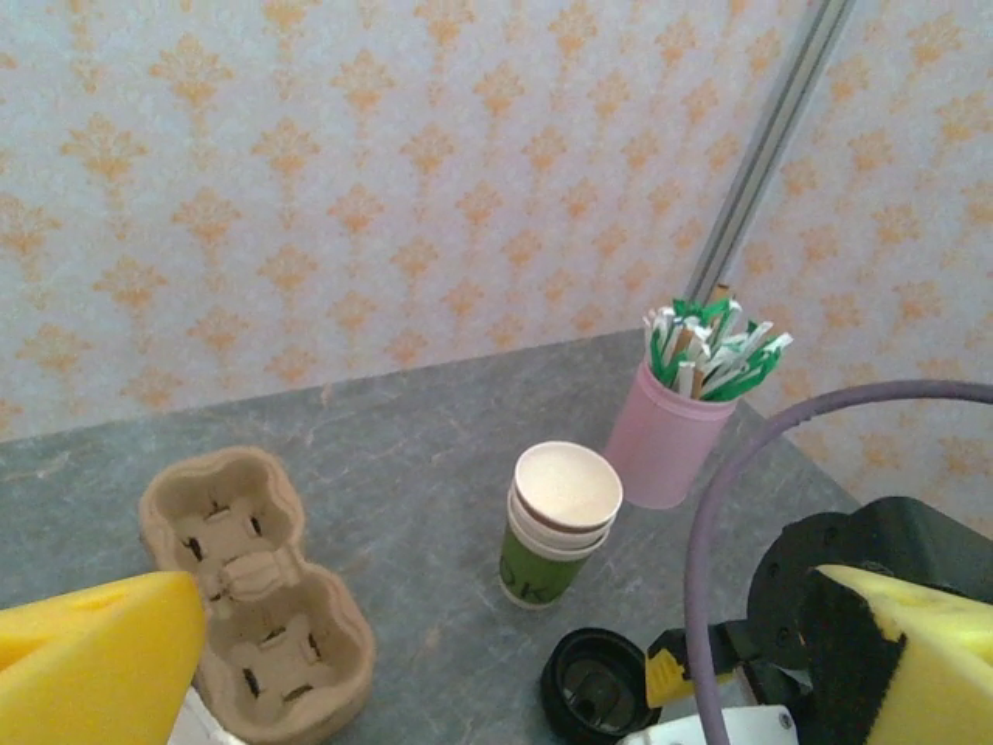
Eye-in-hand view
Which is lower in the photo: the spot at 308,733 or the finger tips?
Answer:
the spot at 308,733
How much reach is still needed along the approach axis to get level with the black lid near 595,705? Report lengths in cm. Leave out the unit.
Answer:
24.0
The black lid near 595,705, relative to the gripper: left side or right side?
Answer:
right
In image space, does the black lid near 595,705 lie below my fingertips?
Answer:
yes
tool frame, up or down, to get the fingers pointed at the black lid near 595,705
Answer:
down
